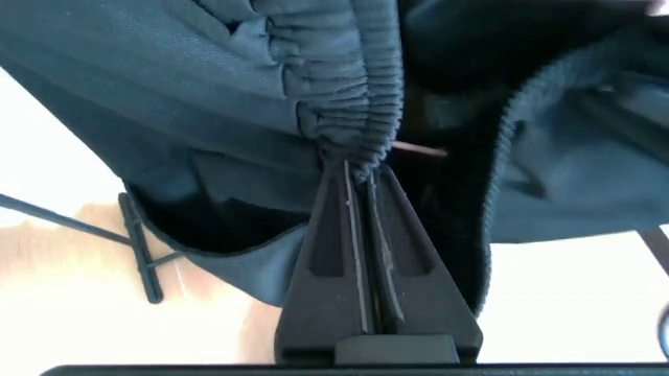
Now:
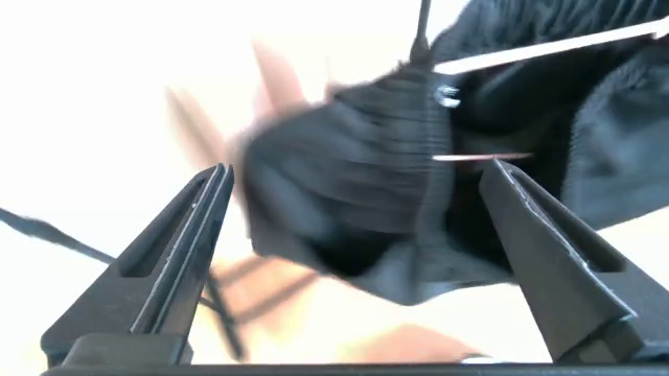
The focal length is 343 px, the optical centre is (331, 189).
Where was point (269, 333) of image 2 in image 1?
[189, 278]
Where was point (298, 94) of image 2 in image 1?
hidden
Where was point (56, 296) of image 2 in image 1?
out of view
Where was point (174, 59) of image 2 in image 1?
out of view
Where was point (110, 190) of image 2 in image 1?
out of view
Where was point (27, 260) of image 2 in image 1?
out of view
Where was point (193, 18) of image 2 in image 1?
out of view
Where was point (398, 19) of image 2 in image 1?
out of view
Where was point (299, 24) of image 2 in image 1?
out of view
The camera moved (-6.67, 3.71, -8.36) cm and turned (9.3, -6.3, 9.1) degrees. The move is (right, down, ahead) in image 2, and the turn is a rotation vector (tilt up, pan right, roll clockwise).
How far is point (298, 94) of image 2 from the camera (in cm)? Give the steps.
Same point in image 1: hidden, so can't triangulate
Depth ≈ 96.6 cm
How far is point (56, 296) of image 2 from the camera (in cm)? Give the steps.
Same point in image 1: out of view, so can't triangulate
Depth ≈ 113.0 cm
